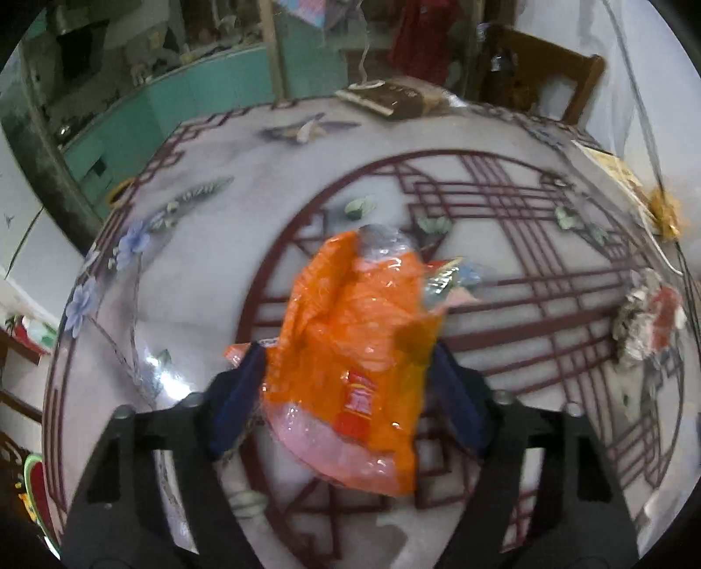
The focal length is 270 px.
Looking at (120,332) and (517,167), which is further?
(517,167)

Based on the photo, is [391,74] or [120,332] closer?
[120,332]

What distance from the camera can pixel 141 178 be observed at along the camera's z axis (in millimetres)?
278

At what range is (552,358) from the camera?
0.130m

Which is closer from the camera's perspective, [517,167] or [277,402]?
[277,402]

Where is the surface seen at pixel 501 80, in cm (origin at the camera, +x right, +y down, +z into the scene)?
(46.4, -59.1, 55.8)

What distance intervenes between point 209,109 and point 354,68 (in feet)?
6.058

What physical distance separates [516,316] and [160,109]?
282.9 centimetres

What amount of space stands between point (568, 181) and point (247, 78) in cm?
235.2

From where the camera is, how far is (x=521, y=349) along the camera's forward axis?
0.447ft

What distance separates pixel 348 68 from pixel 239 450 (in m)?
1.029

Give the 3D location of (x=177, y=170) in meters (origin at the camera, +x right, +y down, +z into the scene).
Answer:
(-0.217, -0.132, 0.273)

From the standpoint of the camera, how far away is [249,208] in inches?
8.52

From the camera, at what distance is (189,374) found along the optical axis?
13.5 centimetres

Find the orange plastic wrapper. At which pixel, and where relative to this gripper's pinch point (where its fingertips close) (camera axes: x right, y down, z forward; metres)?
(355, 363), offset (0.003, -0.003, -0.037)

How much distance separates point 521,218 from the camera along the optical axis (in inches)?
7.91

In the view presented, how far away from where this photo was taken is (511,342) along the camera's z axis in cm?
13.9

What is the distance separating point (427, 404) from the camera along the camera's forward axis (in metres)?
0.124
